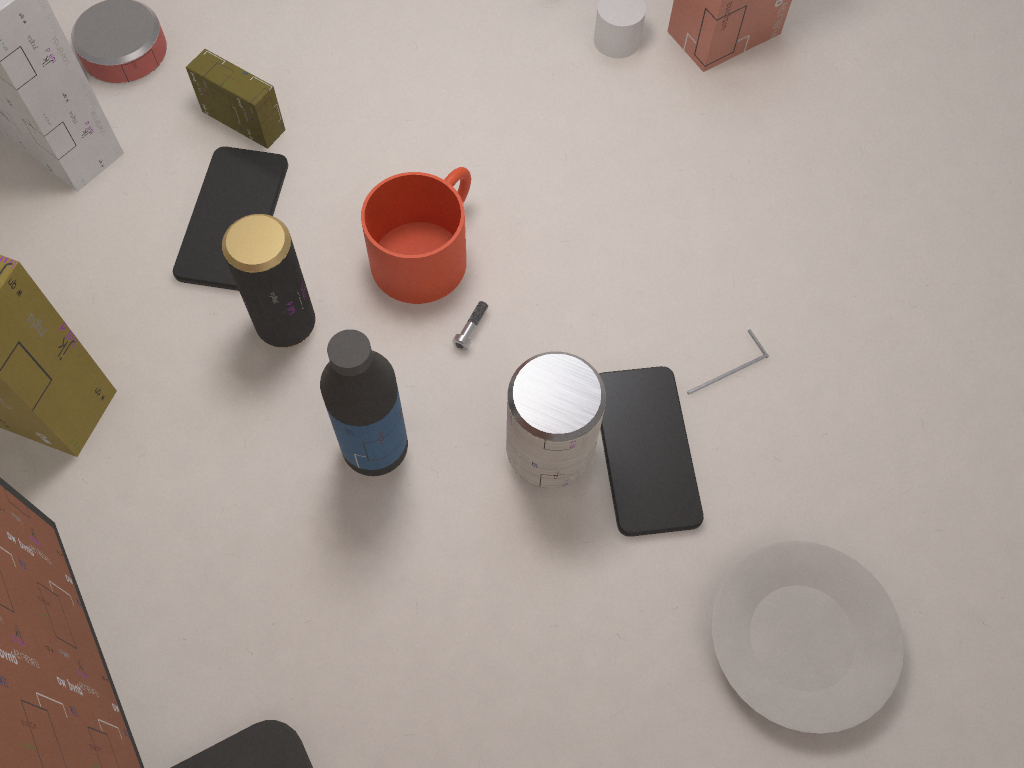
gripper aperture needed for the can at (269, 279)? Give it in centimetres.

Approx. 5.1 centimeters.

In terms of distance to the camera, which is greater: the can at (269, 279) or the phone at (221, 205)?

The phone.

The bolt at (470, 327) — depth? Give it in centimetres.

Approx. 92.8 centimeters.

